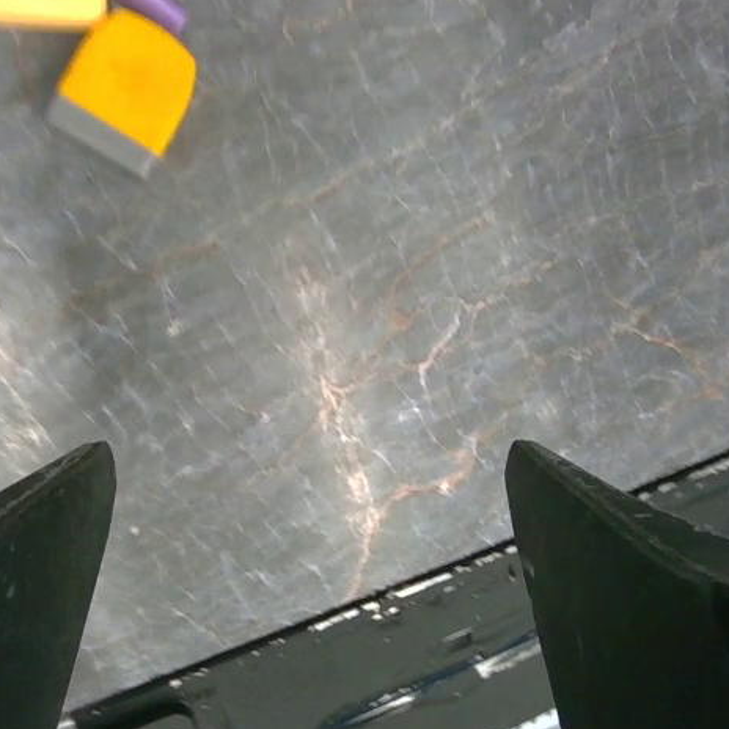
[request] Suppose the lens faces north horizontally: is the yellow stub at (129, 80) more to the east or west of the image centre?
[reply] west
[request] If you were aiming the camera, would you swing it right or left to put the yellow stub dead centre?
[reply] left
